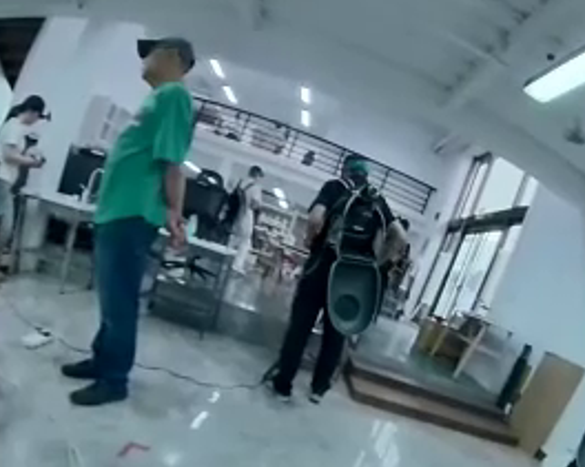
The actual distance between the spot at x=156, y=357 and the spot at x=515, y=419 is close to three hundred twenty-five centimetres.
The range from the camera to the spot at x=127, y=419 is one hundred thirty-four centimetres.
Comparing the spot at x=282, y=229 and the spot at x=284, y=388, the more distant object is the spot at x=282, y=229.
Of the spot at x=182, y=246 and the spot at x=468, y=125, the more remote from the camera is the spot at x=468, y=125.
